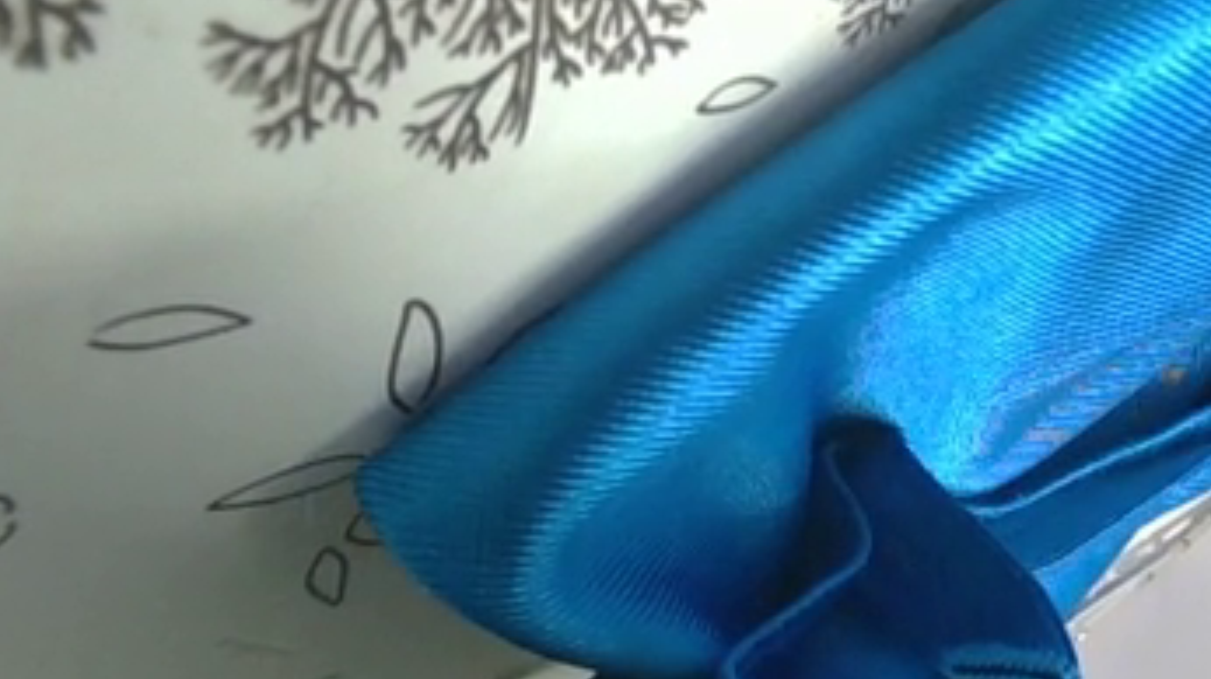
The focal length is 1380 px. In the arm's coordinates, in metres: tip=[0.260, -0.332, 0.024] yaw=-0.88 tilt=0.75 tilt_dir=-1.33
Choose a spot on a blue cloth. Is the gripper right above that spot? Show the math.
Blue cloth: pixel (810, 467)
Going straight down, the gripper lands at: (735, 551)
Error right in the picture ≈ 0.000 m
Error up in the picture ≈ 0.050 m
Picture right, in the arm's axes = (cos(yaw), sin(yaw)) = (cos(-0.88), sin(-0.88)) = (0.637, -0.771)
Picture up, in the arm's axes = (-sin(yaw), cos(yaw)) = (0.771, 0.637)
Move = error right * picture right + error up * picture up = 0.000 * (0.637, -0.771) + 0.050 * (0.771, 0.637) = (0.039, 0.032) m
Target = tip + move = (0.260, -0.332) + (0.039, 0.032) = (0.299, -0.300) m
Length of the move = sqrt(0.039^2 + 0.032^2) = 0.050 m
Lined up (within 0.02 m)? 0.050 >= 0.02, so no
